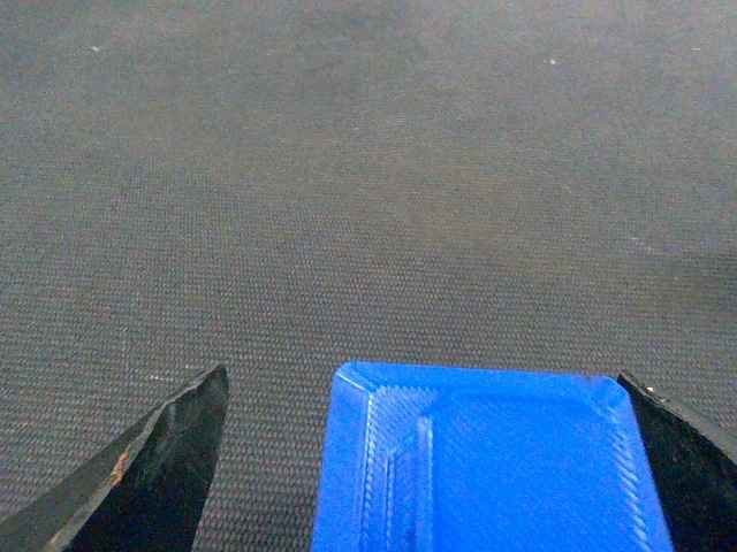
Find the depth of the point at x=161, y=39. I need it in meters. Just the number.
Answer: 0.294
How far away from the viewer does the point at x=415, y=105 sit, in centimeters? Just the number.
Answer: 24.9
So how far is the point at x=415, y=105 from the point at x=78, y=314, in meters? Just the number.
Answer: 0.186
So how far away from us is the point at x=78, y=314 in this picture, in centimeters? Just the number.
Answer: 15.8
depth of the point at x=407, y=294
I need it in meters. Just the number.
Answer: 0.166
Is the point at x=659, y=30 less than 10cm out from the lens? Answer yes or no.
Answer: no
